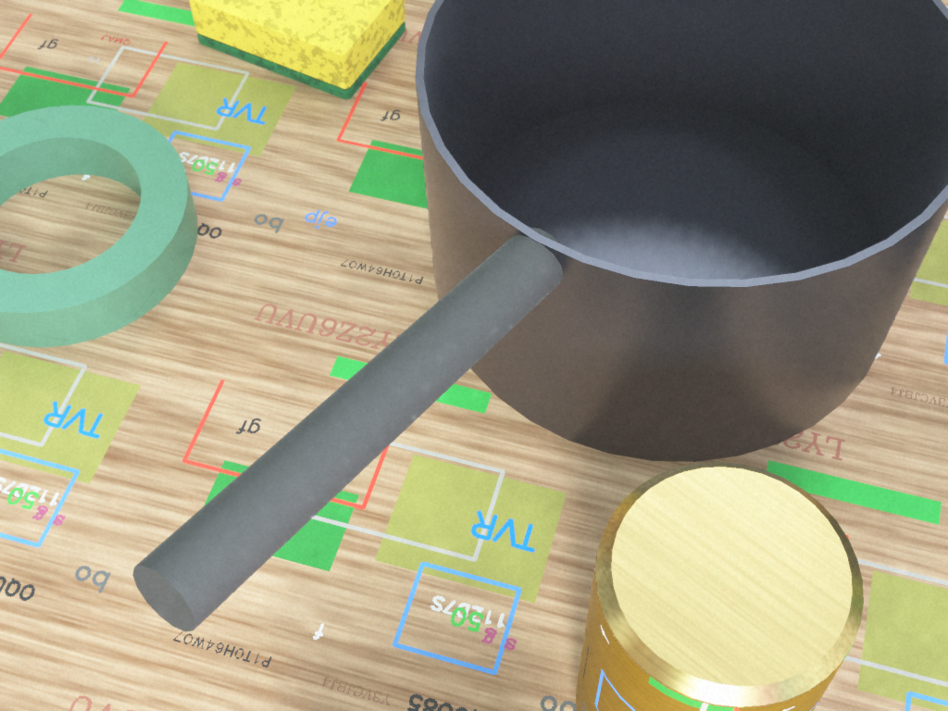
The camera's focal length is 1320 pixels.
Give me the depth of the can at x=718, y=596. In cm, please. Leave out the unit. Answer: 35.9
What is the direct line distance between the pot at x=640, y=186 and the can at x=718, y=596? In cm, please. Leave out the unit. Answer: 26.6
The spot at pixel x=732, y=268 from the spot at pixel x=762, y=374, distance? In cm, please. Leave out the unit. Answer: 10.7
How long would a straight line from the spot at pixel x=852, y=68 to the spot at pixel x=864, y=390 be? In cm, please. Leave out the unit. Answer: 13.4
